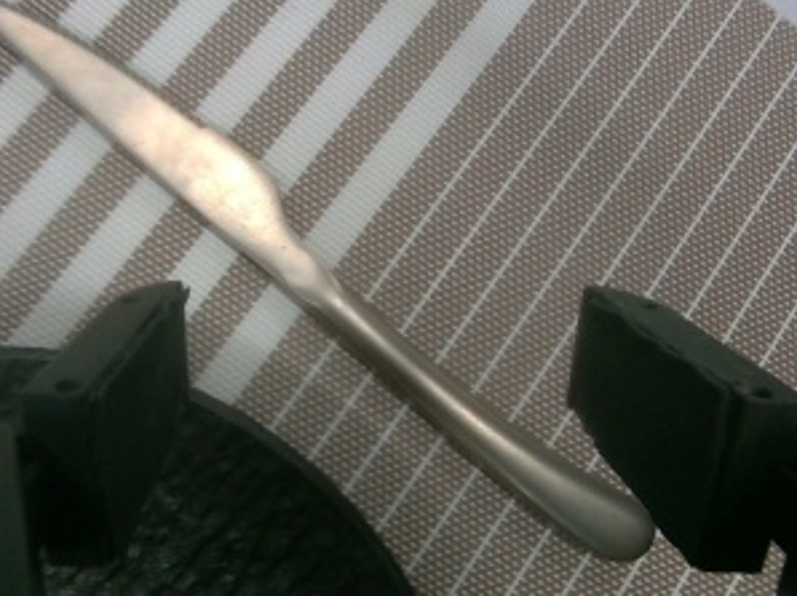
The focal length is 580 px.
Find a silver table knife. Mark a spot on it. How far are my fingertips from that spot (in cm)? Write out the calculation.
Where the fingertips would meet: at (371, 309), depth ≈ 11.2 cm
Silver table knife: at (295, 241), depth ≈ 15.8 cm
Forward = object depth − fingertip depth = 15.8 − 11.2 = 4.6 cm
Right of the fingertips ≈ -1.7 cm
Down from the fingertips ≈ -1.6 cm
Total distance = √(forward² + right² + down²) = √(4.6² + (-1.7)² + (-1.6)²) = 5.2 cm
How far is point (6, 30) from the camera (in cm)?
15.9
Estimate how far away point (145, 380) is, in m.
0.078
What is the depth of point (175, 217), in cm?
15.9
